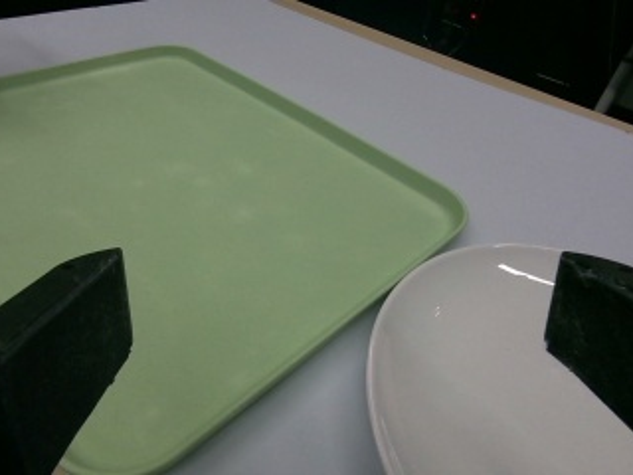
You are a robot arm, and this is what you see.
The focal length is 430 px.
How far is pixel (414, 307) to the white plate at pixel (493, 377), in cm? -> 4.8 cm
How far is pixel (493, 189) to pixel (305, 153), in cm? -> 14.6 cm
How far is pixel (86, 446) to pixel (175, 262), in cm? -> 10.2 cm
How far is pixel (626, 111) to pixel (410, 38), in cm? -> 80.9 cm
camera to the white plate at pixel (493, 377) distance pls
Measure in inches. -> 8.2 in
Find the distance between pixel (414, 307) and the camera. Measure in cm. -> 22.5 cm
